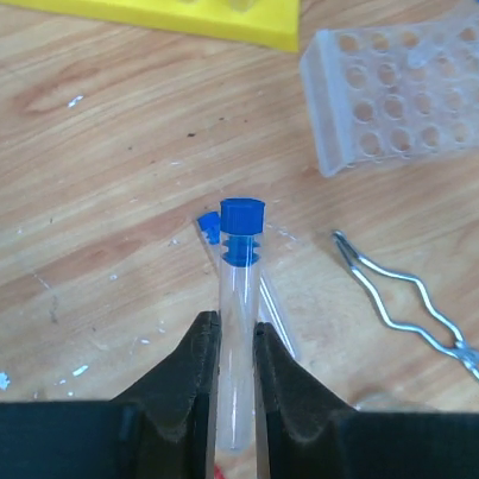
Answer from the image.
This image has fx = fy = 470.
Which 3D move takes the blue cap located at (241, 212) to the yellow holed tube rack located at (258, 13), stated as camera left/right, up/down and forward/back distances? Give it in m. 0.010 right, then 0.136 up, then 0.140 forward
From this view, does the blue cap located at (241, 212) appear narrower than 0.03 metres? yes
